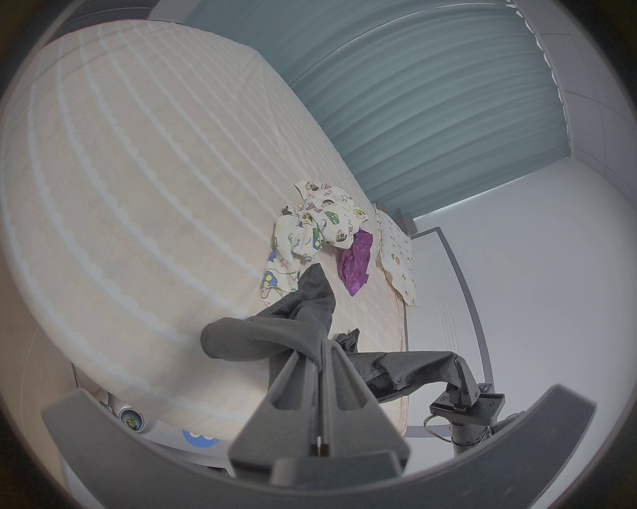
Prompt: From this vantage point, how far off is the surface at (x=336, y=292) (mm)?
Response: 497 mm

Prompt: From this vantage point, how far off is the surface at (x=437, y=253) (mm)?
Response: 1168 mm

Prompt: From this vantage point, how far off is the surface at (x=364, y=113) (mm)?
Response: 1139 mm

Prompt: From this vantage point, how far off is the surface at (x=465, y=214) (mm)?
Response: 1244 mm

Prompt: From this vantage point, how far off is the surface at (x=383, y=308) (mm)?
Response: 760 mm

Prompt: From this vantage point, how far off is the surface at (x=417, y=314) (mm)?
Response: 955 mm

